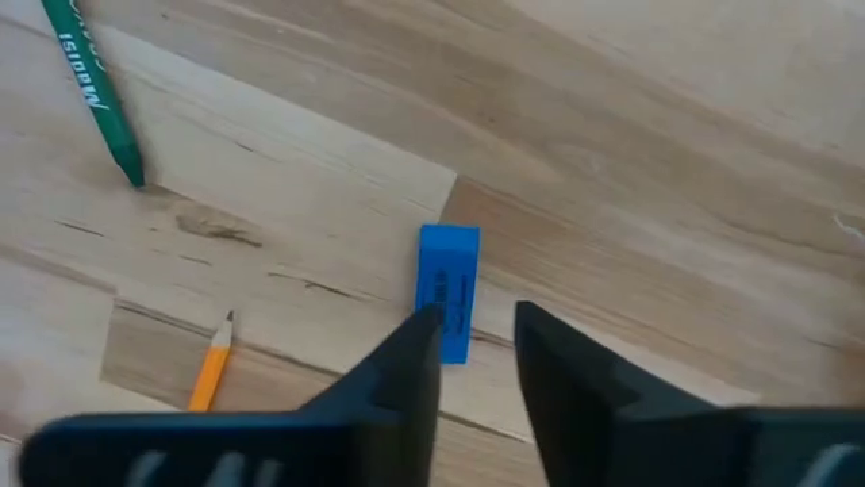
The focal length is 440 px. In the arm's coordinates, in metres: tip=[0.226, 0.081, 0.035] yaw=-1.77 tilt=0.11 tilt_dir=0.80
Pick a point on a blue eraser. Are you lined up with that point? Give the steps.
Blue eraser: pixel (449, 254)
Going straight down, the gripper lands at: (483, 263)
Error right in the image ≈ -0.012 m
Error up in the image ≈ 0.003 m
Image right, in the arm's axes = (cos(yaw), sin(yaw)) = (cos(-1.77), sin(-1.77)) = (-0.198, -0.980)
Image up, in the arm's axes = (-sin(yaw), cos(yaw)) = (0.980, -0.198)
Move = error right × image right + error up × image up = -0.012 × (-0.198, -0.980) + 0.003 × (0.980, -0.198) = (0.005, 0.011) m
Goal = tip + move = (0.226, 0.081) + (0.005, 0.011) = (0.231, 0.092) m
Distance to move = √(0.005² + 0.011²) = 0.012 m
Lined up (within 0.02 m)? 0.012 < 0.02, so yes
